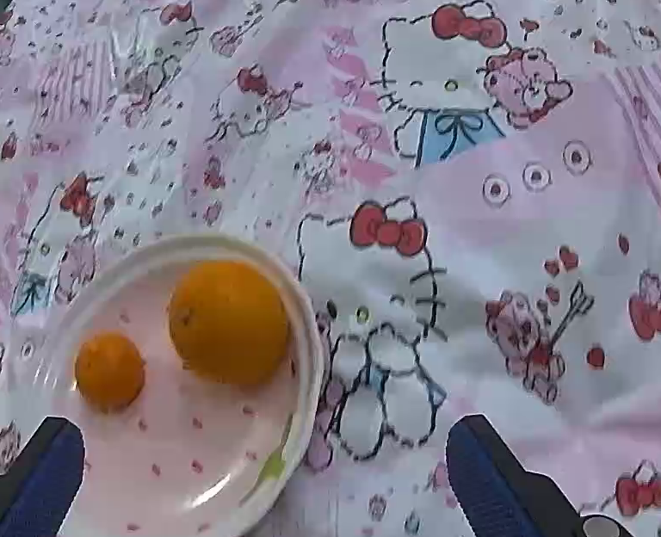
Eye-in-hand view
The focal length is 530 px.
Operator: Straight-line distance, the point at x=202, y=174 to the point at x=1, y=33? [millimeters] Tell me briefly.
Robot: Measured in 3D, the distance from the point at x=202, y=174 to the point at x=1, y=33 is 400 mm.
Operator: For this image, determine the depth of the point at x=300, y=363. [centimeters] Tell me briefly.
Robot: The point at x=300, y=363 sits 25.8 cm from the camera.
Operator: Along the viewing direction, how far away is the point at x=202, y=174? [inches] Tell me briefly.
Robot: The camera sees the point at x=202, y=174 at a depth of 13.7 in.
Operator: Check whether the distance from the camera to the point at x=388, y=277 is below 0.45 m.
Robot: Yep.
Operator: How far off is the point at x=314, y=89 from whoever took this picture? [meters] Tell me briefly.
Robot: The distance from the camera to the point at x=314, y=89 is 0.356 m.
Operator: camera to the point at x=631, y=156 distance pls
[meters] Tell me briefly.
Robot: The distance from the camera to the point at x=631, y=156 is 0.228 m.
